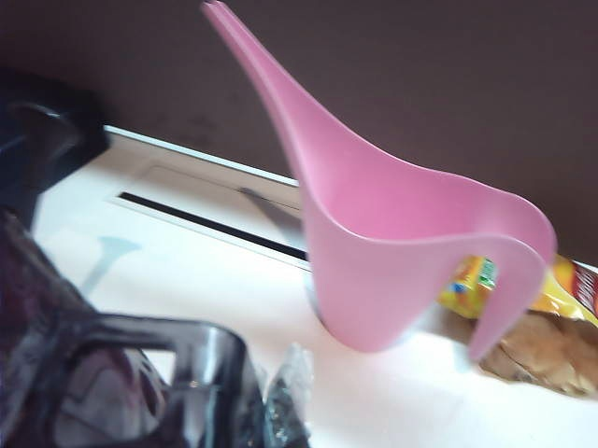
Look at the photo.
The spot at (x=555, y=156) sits 0.476 metres from the camera.
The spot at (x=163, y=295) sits 0.498 metres from the camera.
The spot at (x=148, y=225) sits 0.585 metres from the camera.
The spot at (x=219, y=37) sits 0.544 metres from the camera.
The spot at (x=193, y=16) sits 0.538 metres from the camera.
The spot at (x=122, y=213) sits 0.600 metres from the camera.
